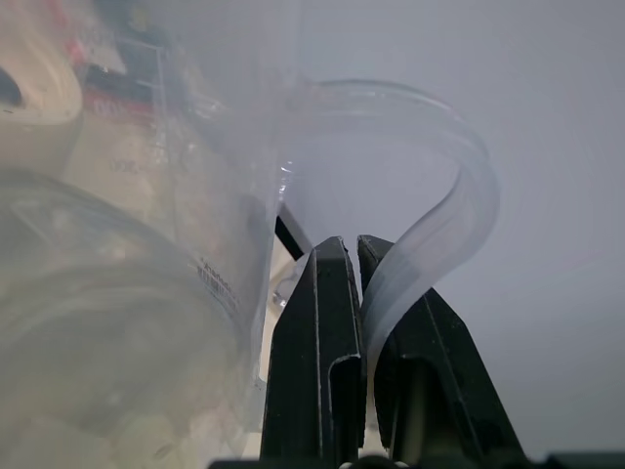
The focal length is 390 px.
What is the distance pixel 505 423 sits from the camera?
0.056 metres

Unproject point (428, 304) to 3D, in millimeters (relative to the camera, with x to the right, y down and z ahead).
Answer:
(21, 12, 68)

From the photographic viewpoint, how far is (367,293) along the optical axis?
0.074 m

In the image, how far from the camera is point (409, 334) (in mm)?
64

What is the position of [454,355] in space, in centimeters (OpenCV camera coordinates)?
(2.3, 1.9, 6.1)

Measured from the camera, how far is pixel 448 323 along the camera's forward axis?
66 millimetres

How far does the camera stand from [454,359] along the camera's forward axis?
0.061 meters

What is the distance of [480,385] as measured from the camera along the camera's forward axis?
58mm

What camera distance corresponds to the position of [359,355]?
2.39 inches

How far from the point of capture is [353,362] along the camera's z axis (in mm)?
60

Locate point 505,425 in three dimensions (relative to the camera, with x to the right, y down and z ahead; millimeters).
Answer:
(29, 28, 56)

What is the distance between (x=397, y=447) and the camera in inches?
2.62
